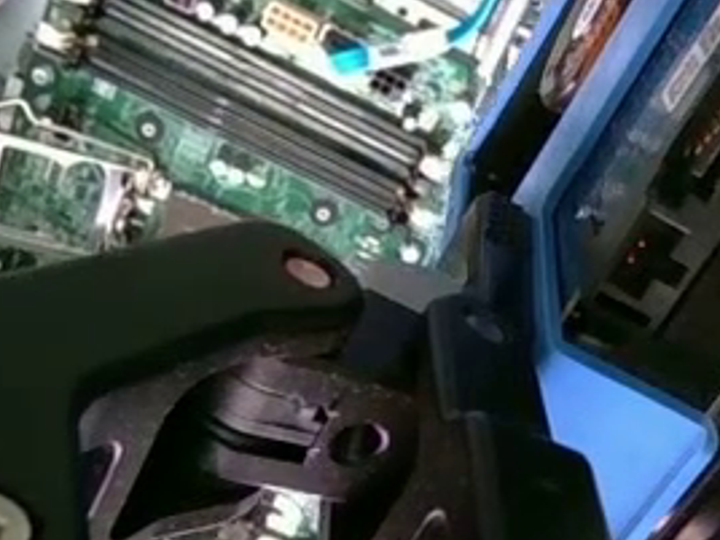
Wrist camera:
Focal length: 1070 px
(1) Could you estimate how far pixel (659, 248) is from the camera?
Solution: 13.8 cm
(2) Please compute the straight-line distance between pixel (33, 22) and pixel (98, 484).
Solution: 38.1 cm
(3) How much more depth does pixel (63, 17) have than pixel (396, 503)?
Solution: 31.1 cm
(4) Camera-to-pixel (98, 484) range?
Solution: 9.3 cm
(5) Compute the depth of pixel (33, 22) in camera coordinates.
Solution: 44.3 cm
(6) Depth-wise, pixel (60, 498) or pixel (151, 111): which comes first?
Solution: pixel (60, 498)
(7) How far is it from pixel (60, 498) over to pixel (396, 503)?
Solution: 3.9 cm
